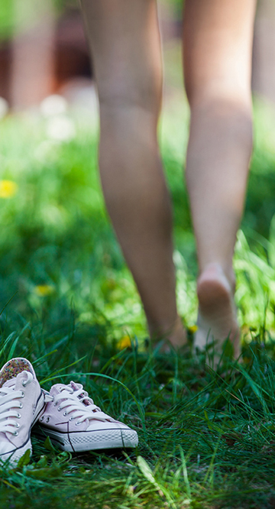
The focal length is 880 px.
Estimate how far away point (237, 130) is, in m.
2.260
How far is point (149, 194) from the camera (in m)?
2.253
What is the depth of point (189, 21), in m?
2.300
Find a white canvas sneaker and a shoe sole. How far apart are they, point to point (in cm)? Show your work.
White canvas sneaker: at (81, 422), depth ≈ 169.1 cm
Shoe sole: at (91, 439), depth ≈ 166.5 cm
Offset across the image ≈ 3.4 cm
Depth offset = 169.1 - 166.5 = 2.6 cm
Straight-line distance = √(offset across the image² + depth offset²) = √(3.4² + 2.6²) = 4.3 cm
